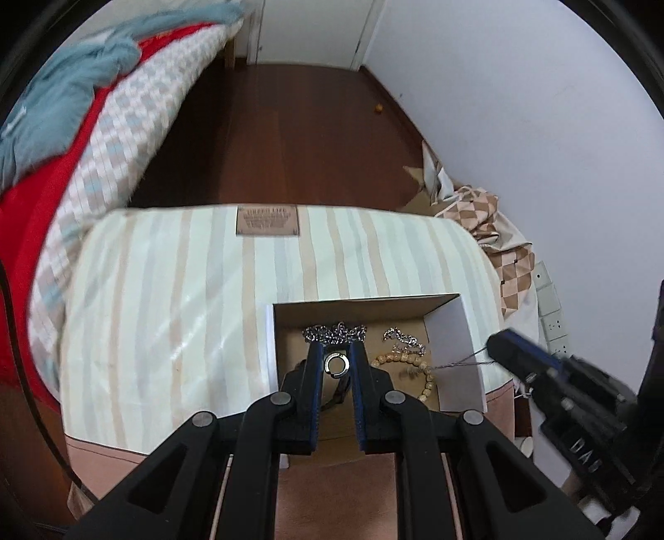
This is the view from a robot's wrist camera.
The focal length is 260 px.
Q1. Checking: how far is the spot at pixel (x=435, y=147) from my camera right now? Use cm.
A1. Approx. 109.3cm.

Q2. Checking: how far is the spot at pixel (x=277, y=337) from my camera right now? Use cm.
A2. Approx. 23.7cm.

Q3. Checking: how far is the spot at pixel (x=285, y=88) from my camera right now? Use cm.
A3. Approx. 124.2cm.

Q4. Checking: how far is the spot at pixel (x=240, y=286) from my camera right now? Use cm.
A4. Approx. 24.9cm.

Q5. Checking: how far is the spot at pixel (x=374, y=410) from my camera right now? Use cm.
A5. Approx. 7.5cm.

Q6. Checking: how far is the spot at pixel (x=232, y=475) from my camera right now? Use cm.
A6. Approx. 4.4cm.

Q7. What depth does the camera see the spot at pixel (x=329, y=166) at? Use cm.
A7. Approx. 100.1cm.

